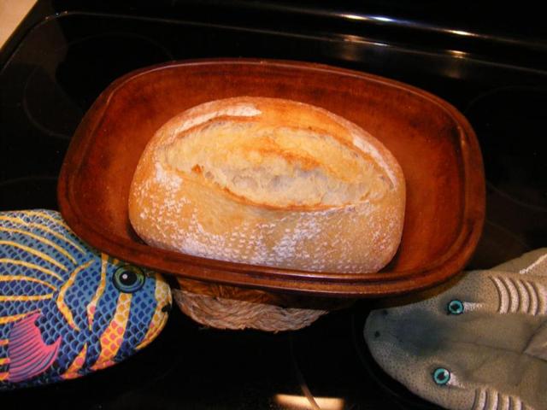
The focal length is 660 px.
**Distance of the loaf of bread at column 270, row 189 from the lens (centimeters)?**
52.9 centimeters.

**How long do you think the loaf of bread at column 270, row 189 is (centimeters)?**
22.1 centimeters.

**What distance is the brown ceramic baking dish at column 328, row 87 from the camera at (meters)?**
0.607 meters.

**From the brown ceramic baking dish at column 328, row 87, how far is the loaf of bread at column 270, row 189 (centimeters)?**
13.5 centimeters.

